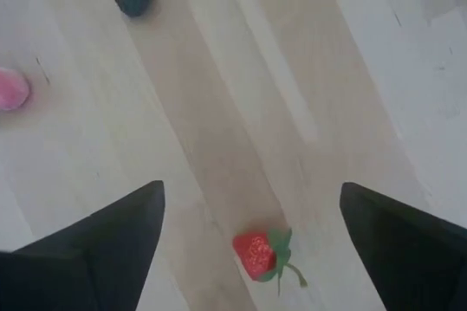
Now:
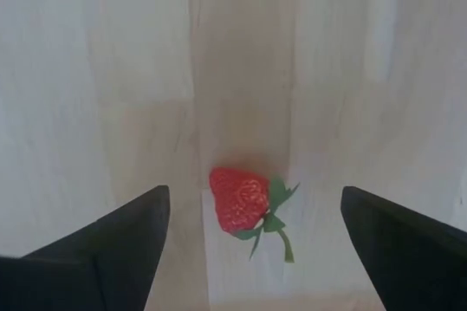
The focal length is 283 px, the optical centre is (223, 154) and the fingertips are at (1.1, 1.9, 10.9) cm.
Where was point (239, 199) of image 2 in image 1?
[251, 253]
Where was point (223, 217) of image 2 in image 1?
[248, 269]
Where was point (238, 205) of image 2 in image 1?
[252, 257]
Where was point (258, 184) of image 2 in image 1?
[261, 238]
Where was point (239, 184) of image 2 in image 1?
[250, 243]
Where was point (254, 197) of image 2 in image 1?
[260, 248]
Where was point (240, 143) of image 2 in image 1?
[244, 214]
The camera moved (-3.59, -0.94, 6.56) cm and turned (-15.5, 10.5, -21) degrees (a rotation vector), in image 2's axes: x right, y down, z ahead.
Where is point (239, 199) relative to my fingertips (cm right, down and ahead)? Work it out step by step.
In image 1: (251, 253)
Lens distortion: small
With the camera's turn undone = (251, 253) rotated by (15.5, -10.5, 21) degrees = (178, 169)
Parallax in x = 178 - 239 = -61 px
Pixels from centre = 178 - 223 = -45 px
Depth = (focal length × move right - pixels from centre × move ahead) / parallax = (283 × (-3.59) - (-45) × 6.56) / (-61) = (-1015.97 - (-295.2)) / (-61) = -720.77 / (-61) = 11.8 cm
Right of the camera = (x - centre x) × depth / focal length = (239 - 223) × 11.8 / 283 = 0.7 cm
Down from the camera = (y - centre y) × depth / focal length = (199 - 154) × 11.8 / 283 = 1.9 cm
Offset = (right, down, depth) - fingertips = (0.7, 1.9, 11.8) - (1.1, 1.9, 10.9) = (-0.4, 0.0, 0.9) cm
Would the fingertips close on that exact spot? maybe
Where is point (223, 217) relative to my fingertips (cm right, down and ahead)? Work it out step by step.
In image 1: (248, 269)
Lens distortion: small
With the camera's turn undone = (248, 269) rotated by (15.5, -10.5, 21) degrees = (170, 181)
Parallax in x = 170 - 223 = -53 px
Pixels from centre = 170 - 223 = -53 px
Depth = (focal length × move right - pixels from centre × move ahead) / parallax = (283 × (-3.59) - (-53) × 6.56) / (-53) = (-1015.97 - (-347.68)) / (-53) = -668.29 / (-53) = 12.6 cm
Right of the camera = (x - centre x) × depth / focal length = (223 - 223) × 12.6 / 283 = 0.0 cm
Down from the camera = (y - centre y) × depth / focal length = (217 - 154) × 12.6 / 283 = 2.8 cm
Offset = (right, down, depth) - fingertips = (0.0, 2.8, 12.6) - (1.1, 1.9, 10.9) = (-1.1, 0.9, 1.7) cm
Would the fingertips close on that exact spot? maybe
